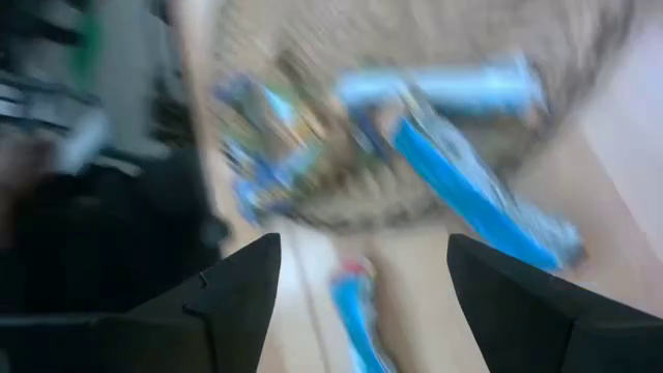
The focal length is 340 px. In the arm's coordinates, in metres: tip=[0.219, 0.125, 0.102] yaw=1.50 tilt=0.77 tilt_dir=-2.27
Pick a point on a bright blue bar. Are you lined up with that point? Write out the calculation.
Bright blue bar: at (466, 187)
Where the gripper would land if it went straight down: (468, 229)
Offset right in the picture ≈ 0.002 m
Offset up in the picture ≈ 0.024 m
Picture right, in the arm's axes = (cos(yaw), sin(yaw)) = (cos(1.50), sin(1.50)) = (0.071, 0.997)
Picture up, in the arm's axes = (-sin(yaw), cos(yaw)) = (-0.997, 0.071)
Move = offset right × picture right + offset up × picture up = 0.002 × (0.071, 0.997) + 0.024 × (-0.997, 0.071) = (-0.024, 0.004) m
Goal = tip + move = (0.219, 0.125) + (-0.024, 0.004) = (0.195, 0.129) m
Distance to move = √((-0.024)² + 0.004²) = 0.024 m
Lined up (within 0.02 m)? 0.024 ≥ 0.02, so no
